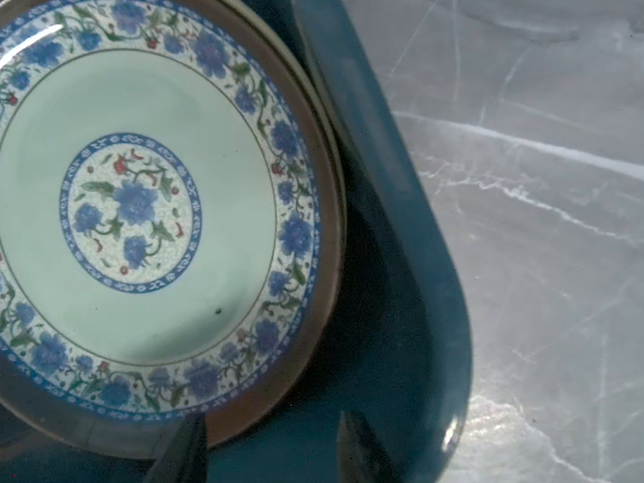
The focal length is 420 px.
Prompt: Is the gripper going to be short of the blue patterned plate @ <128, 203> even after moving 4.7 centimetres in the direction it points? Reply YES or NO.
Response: YES

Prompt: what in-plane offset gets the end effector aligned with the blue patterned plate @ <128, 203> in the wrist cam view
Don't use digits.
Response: five centimetres to the left, two centimetres up

